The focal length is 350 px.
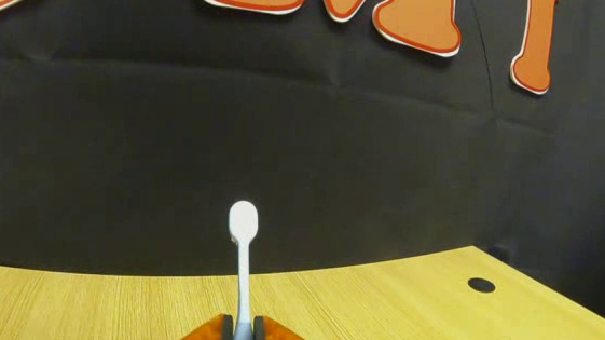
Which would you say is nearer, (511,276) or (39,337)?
(39,337)

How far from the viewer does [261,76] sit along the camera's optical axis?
37.7cm

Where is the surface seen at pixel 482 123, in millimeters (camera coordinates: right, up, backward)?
(319, 90, -543)

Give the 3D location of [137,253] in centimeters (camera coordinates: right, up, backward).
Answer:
(-21.1, -12.5, -40.0)

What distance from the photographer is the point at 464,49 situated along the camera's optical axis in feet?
1.534

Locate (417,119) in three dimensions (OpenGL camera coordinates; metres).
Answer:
(0.173, 0.083, -0.487)

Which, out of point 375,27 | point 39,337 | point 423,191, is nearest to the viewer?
point 39,337

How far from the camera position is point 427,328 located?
0.419 metres

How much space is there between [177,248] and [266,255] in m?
0.128

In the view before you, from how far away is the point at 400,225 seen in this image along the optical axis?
21.74 inches

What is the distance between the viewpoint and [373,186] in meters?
0.499

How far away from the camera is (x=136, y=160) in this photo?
356 mm

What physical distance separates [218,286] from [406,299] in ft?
0.943

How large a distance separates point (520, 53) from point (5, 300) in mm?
928

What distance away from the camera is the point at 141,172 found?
1.190 ft

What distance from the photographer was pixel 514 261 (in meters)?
0.797

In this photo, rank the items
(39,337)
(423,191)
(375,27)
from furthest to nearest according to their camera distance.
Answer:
(423,191), (375,27), (39,337)

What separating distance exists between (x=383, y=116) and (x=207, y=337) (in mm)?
404

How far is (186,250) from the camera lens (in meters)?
0.424

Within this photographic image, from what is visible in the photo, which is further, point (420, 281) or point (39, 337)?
point (420, 281)

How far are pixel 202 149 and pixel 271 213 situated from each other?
13.5 cm

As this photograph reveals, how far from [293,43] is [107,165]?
0.269 metres

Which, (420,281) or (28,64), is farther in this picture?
(420,281)
